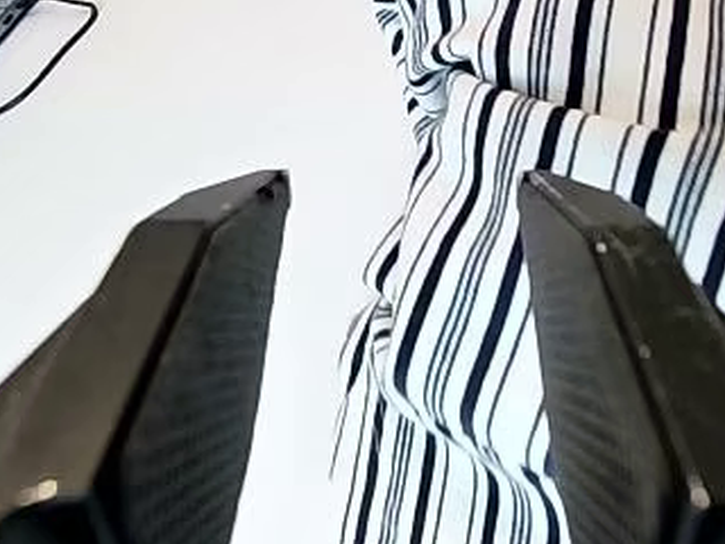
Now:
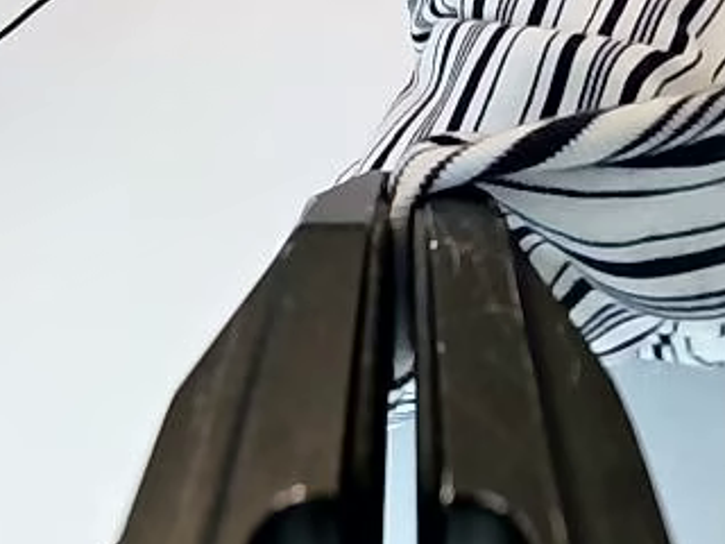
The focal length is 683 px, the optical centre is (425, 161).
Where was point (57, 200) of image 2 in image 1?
[91, 256]
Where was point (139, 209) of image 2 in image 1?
hidden
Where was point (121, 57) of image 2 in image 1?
[141, 98]
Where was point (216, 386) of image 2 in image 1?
on the gripper
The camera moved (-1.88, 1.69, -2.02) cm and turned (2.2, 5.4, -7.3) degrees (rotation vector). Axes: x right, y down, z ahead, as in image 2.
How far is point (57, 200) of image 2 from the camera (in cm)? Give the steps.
Match in image 1: (91, 256)
Lens distortion: small
Corrected for the turn = (91, 256) rotated by (-2.2, -5.4, 7.3) degrees = (-7, 239)
Shift in x = -7 - 57 = -64 px
Pixels from centre = -7 - 425 = -432 px
Depth = (focal length * move right - pixels from centre * move ahead) / shift = (683 * (-1.88) - (-432) * (-2.02)) / (-64) = (-1284.04 - 872.64) / (-64) = -2156.68 / (-64) = 33.7 cm
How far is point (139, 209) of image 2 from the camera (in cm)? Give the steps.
Match in image 1: hidden, so can't triangulate
Depth by eye: about 31.3 cm
